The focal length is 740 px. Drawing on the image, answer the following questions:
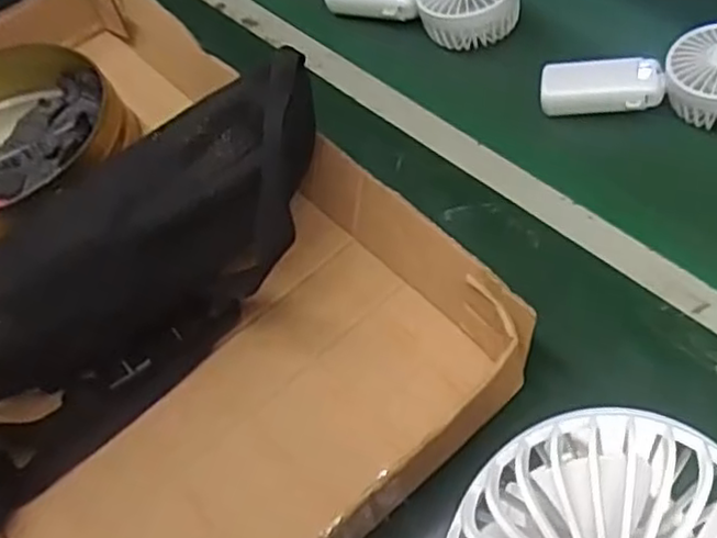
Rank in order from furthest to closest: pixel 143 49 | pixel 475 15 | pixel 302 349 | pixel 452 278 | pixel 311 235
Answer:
pixel 143 49 → pixel 475 15 → pixel 311 235 → pixel 302 349 → pixel 452 278

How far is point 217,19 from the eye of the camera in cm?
73.4

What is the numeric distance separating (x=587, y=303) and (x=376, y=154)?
0.684 ft

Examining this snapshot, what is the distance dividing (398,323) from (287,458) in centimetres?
10.3

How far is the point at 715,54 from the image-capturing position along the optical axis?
510 millimetres

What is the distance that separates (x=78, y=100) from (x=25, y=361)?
0.869ft

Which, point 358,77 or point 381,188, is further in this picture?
point 358,77

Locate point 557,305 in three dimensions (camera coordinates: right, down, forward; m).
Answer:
(0.123, 0.023, 0.442)

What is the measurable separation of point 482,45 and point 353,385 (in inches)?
13.40

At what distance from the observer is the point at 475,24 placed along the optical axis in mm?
628

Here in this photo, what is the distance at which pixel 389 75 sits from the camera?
0.636m

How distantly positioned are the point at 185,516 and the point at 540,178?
1.040 ft

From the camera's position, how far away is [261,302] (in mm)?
515

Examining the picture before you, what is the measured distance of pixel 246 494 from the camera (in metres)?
0.438

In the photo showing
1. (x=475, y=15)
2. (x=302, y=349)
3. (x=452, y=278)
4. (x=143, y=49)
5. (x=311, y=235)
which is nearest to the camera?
(x=452, y=278)

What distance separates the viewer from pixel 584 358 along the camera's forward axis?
1.354 ft

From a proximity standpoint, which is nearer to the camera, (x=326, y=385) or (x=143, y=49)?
(x=326, y=385)

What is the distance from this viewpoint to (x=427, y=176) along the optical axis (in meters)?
0.549

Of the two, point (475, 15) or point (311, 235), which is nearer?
point (311, 235)

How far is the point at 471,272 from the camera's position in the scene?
0.421m

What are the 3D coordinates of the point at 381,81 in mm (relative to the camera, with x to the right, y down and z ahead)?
(23, -156, 628)

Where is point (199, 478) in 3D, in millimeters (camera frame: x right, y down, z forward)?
(-85, 118, 450)

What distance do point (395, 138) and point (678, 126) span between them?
21.7 centimetres
